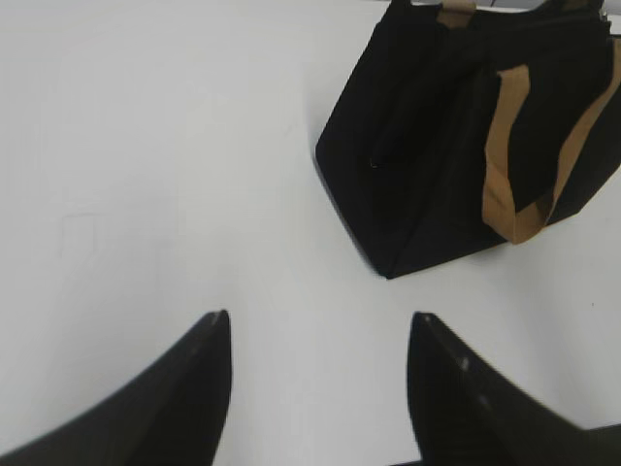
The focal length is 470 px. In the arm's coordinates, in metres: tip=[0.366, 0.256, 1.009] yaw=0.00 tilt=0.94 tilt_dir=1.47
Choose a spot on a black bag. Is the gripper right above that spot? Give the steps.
Black bag: pixel (469, 111)
Going straight down, the gripper lands: below the picture
Gap right in the picture ≈ 0.111 m
Gap up in the picture ≈ 0.194 m
Picture right, in the arm's axes = (cos(yaw), sin(yaw)) = (cos(0.00), sin(0.00)) = (1.000, 0.000)
Picture up, in the arm's axes = (-sin(yaw), cos(yaw)) = (0.000, 1.000)
Move = gap right × picture right + gap up × picture up = 0.111 × (1.000, 0.000) + 0.194 × (0.000, 1.000) = (0.111, 0.194) m
Goal = tip + move = (0.366, 0.256) + (0.111, 0.194) = (0.477, 0.450) m
Length of the move = √(0.111² + 0.194²) = 0.224 m
Lined up (within 0.02 m)? 0.224 ≥ 0.02, so no
